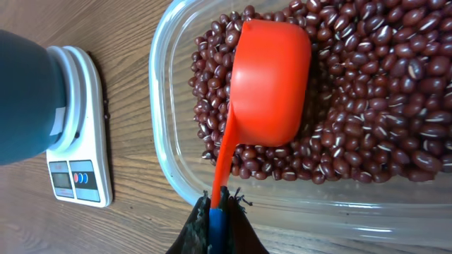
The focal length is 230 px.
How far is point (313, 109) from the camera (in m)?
0.11
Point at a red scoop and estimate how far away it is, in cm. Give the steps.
Pixel: (272, 81)
Edge pixels: (228, 112), (299, 123)
Span in pixels = √((299 − 228)² + (123 − 112)²) = 72 px
Real span ≈ 3.1 cm
Distance from the camera = focal length × real span / span in pixels = 230 × 3.1 / 72 = 9.9 cm
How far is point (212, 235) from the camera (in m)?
0.06
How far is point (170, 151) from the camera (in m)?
0.13
